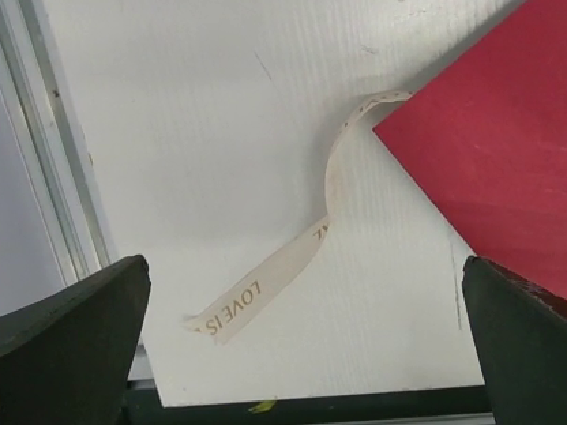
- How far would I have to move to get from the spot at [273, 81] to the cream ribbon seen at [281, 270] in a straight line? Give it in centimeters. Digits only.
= 11.3
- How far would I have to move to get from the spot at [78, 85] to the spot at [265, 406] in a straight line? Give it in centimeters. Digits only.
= 24.5
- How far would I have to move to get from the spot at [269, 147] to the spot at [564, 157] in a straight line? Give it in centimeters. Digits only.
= 15.9
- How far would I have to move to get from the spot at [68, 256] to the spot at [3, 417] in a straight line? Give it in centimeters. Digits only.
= 31.6
